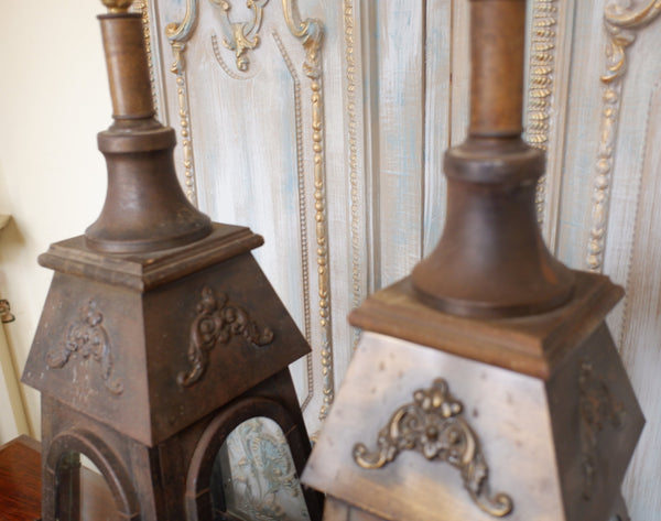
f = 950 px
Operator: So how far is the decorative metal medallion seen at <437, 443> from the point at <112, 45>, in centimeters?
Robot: Estimated: 37.0 cm.
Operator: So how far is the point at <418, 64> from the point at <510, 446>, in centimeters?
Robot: Estimated: 41.9 cm.
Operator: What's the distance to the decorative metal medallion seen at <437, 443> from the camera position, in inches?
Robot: Roughly 22.6 in.
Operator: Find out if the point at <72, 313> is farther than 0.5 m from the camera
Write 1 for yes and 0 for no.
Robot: 1
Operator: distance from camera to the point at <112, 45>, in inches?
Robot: 27.3 in or so.
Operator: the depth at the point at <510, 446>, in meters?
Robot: 0.555 m or so.
